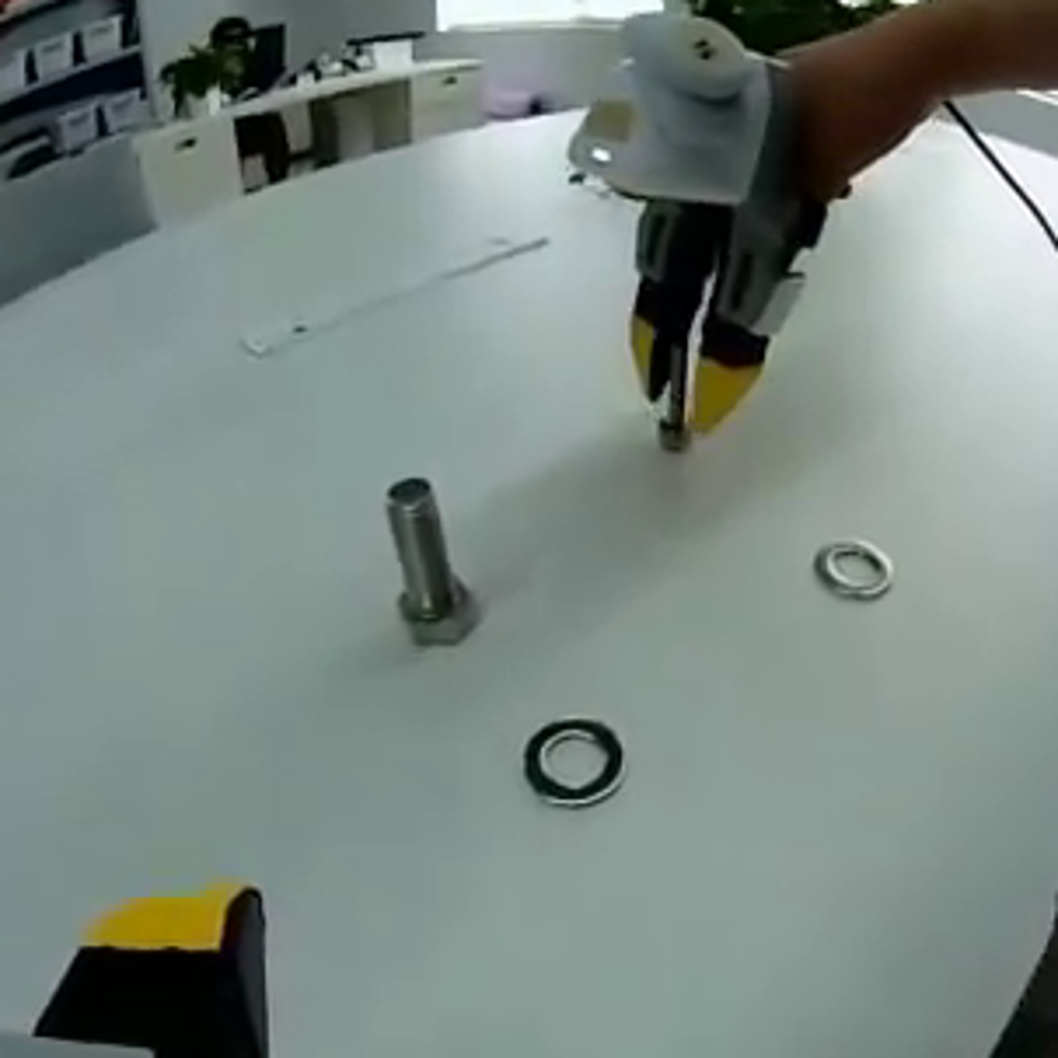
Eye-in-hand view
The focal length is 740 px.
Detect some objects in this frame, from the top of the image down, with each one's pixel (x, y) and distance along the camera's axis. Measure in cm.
green potted plant: [207, 75]; 209.5 cm
silver metal washer: [853, 567]; 32.2 cm
silver metal bolt: [438, 609]; 27.9 cm

